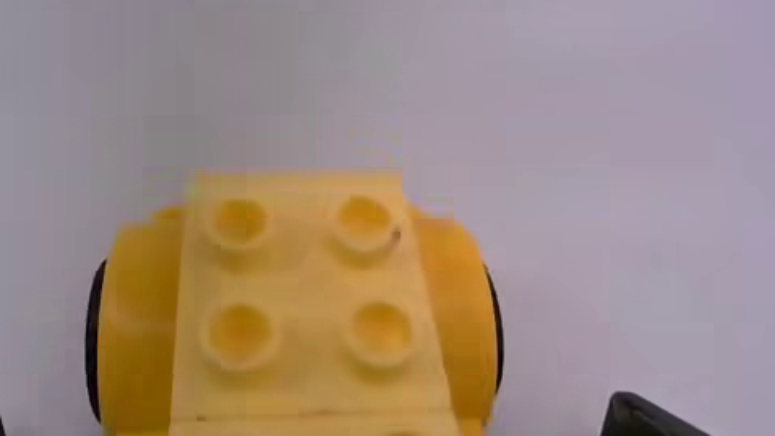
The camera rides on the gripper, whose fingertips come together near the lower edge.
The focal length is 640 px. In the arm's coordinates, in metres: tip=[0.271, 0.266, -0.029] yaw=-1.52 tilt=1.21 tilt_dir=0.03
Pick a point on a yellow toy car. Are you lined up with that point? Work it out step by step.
Yellow toy car: at (308, 371)
Going straight down, the gripper lands at: (305, 433)
Error right in the picture ≈ 0.000 m
Error up in the picture ≈ -0.004 m
Picture right, in the arm's axes = (cos(yaw), sin(yaw)) = (cos(-1.52), sin(-1.52)) = (0.051, -0.999)
Picture up, in the arm's axes = (-sin(yaw), cos(yaw)) = (0.999, 0.051)
Move = error right × picture right + error up × picture up = 0.000 × (0.051, -0.999) + (-0.004) × (0.999, 0.051) = (-0.004, 0.000) m
Target = tip + move = (0.271, 0.266) + (-0.004, 0.000) = (0.267, 0.266) m
Length of the move = √((-0.004)² + 0.000²) = 0.004 m
Lined up (within 0.02 m)? 0.004 < 0.02, so yes
